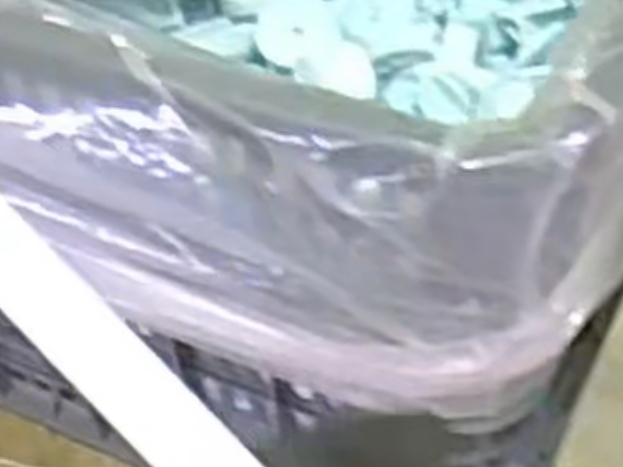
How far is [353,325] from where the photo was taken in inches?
24.37

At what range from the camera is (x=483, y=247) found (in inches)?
21.20

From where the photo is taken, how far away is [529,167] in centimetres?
50.5

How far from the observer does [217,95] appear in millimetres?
537

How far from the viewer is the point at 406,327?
60.0 centimetres

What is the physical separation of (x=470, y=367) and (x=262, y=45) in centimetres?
23.1

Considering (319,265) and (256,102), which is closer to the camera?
(256,102)

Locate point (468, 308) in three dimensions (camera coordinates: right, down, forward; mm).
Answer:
(67, 32, 586)

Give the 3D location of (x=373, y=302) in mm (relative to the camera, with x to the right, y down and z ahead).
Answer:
(27, 30, 595)

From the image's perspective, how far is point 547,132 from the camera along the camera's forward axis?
0.511m

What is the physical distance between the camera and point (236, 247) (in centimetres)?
61.5

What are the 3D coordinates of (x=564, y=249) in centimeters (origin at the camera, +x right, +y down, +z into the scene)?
(10.6, 0.7, 57.6)

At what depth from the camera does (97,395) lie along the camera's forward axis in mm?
273

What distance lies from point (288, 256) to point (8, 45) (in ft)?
0.499

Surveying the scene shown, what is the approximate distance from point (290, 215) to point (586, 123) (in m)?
0.139

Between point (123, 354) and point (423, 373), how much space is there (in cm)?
36.0

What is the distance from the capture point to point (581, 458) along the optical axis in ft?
5.676

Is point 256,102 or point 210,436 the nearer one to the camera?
point 210,436

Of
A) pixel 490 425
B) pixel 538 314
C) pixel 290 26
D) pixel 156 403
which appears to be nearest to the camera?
pixel 156 403

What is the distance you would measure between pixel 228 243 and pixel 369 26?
0.649 ft

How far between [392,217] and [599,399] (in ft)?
4.067

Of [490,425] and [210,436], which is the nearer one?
[210,436]

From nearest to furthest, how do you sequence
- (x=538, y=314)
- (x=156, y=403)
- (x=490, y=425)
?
(x=156, y=403) < (x=538, y=314) < (x=490, y=425)
